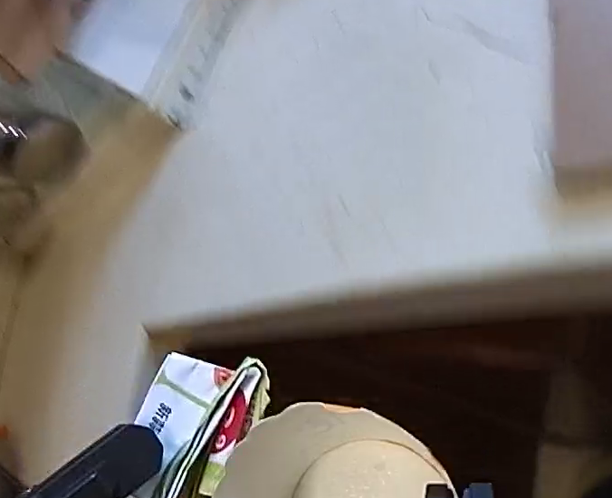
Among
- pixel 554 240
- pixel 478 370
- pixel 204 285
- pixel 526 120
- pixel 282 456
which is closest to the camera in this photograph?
pixel 282 456

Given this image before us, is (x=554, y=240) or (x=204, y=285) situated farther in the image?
(x=204, y=285)

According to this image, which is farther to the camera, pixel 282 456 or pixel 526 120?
pixel 526 120

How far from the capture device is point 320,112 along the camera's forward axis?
31.8 cm

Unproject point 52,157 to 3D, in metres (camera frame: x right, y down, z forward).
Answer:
(-0.269, -0.104, 0.536)

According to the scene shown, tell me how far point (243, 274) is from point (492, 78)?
163mm

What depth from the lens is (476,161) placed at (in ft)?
0.701

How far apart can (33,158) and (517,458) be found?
787 millimetres

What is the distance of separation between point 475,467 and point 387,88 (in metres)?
0.585

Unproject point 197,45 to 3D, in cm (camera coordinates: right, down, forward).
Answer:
(-11.2, -19.6, 50.6)

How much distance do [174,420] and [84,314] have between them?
0.361 m

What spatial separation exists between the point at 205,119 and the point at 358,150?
217 millimetres

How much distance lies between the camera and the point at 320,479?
0.145 meters

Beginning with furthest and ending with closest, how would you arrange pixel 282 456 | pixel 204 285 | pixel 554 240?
pixel 204 285 > pixel 554 240 > pixel 282 456

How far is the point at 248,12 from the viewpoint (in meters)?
0.509

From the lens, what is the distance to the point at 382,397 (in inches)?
22.40

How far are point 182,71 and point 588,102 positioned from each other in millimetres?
397

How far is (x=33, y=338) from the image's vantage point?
64.4cm

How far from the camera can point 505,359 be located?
1.072 feet

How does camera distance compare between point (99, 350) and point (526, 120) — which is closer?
point (526, 120)

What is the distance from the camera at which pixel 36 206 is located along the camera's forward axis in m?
0.675

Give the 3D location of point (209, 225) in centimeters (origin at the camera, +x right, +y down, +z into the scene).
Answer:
(-6.4, -1.7, 36.1)

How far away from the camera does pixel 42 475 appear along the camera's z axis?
0.473 metres
